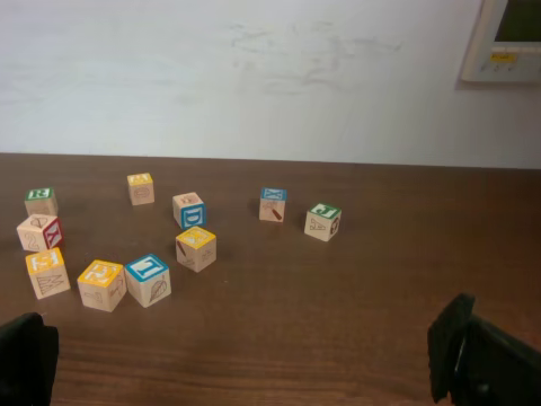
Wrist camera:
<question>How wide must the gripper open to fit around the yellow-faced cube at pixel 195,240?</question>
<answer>4.1 centimeters</answer>
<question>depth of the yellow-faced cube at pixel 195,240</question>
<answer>37.3 centimeters</answer>
